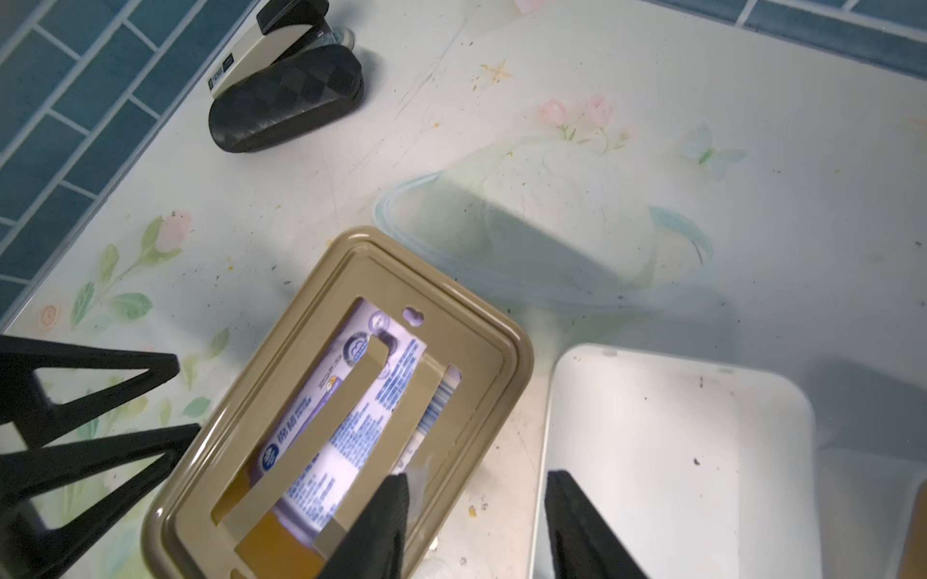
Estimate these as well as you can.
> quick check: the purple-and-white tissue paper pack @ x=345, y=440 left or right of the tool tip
left
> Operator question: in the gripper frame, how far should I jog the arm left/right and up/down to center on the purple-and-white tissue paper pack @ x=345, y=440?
6.6 centimeters to the left, 5.3 centimeters down
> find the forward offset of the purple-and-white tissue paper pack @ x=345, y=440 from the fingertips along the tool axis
6.1 centimeters
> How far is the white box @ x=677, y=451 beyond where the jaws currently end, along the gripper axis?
8.9 centimeters
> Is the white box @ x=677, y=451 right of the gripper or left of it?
right
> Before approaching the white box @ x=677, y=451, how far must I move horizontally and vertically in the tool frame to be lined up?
13.7 centimeters to the right, 9.2 centimeters down
